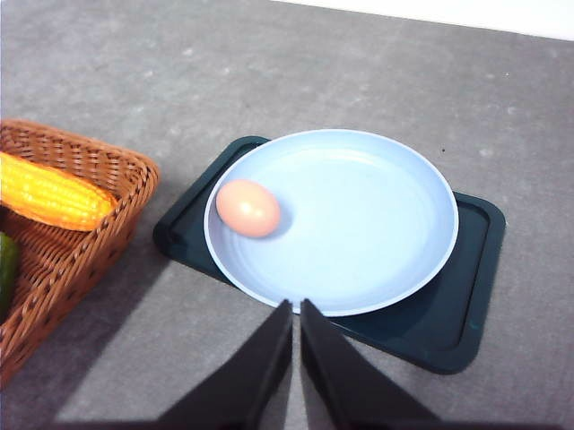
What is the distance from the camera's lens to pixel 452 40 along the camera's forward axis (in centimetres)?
56.3

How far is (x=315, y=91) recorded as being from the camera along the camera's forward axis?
0.493m

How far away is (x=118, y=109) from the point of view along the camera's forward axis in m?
0.484

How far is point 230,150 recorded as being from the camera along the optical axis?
0.411 meters

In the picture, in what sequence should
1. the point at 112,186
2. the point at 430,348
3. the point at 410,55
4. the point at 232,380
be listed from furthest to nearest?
1. the point at 410,55
2. the point at 112,186
3. the point at 430,348
4. the point at 232,380

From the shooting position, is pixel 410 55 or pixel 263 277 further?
pixel 410 55

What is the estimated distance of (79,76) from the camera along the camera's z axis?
1.764 ft

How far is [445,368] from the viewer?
26.0 cm

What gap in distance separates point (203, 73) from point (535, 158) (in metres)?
0.402

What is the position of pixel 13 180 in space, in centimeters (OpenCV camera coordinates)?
(-22.3, -2.7, 32.4)

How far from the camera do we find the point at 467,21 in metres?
0.589

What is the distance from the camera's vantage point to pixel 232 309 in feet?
0.993

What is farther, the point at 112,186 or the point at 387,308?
the point at 112,186

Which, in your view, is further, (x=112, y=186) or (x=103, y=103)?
(x=103, y=103)

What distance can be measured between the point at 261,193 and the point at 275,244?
0.144ft

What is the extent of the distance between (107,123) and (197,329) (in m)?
0.293

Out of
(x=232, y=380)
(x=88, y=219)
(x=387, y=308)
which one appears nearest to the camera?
(x=232, y=380)

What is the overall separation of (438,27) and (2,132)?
1.831ft

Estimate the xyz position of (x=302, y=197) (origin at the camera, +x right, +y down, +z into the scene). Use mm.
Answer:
(7, -15, 362)

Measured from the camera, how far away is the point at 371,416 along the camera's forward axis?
6.6cm

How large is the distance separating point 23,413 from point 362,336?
0.225 m

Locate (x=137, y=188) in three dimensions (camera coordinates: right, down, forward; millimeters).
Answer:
(-117, -19, 303)

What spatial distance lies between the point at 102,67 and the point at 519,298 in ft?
1.834
